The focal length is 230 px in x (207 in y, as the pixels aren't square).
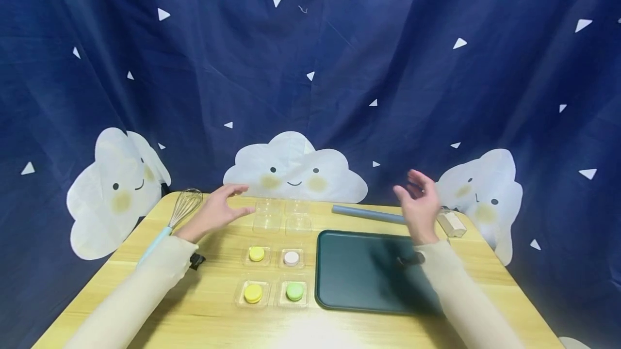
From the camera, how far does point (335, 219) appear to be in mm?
695

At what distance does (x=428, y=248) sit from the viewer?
42.1 cm

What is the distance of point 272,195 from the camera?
741mm

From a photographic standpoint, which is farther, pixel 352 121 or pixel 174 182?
pixel 174 182

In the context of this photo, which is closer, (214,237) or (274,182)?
(214,237)

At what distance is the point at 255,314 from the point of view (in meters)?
0.47

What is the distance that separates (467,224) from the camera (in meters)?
0.70

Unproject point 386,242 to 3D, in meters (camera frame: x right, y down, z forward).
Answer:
(0.203, 0.211, 0.629)

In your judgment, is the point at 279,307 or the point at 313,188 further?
the point at 313,188

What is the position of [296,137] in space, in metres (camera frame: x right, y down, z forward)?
(-0.047, -0.114, 0.636)

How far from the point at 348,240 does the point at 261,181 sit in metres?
0.33

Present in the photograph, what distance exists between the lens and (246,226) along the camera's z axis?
653mm

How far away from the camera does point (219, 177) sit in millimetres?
720

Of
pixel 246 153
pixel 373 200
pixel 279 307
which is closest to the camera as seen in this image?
pixel 279 307

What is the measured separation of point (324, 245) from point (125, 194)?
1.750ft

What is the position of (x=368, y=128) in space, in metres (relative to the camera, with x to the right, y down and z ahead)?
(0.150, -0.138, 0.615)

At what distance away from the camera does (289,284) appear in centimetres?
51.5

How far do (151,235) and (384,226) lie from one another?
64.7cm

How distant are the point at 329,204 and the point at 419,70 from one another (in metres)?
0.47

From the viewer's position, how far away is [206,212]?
451mm

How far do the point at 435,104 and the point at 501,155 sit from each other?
11.02 inches

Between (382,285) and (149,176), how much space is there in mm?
732

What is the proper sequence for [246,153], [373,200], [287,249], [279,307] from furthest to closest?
[373,200] → [246,153] → [287,249] → [279,307]
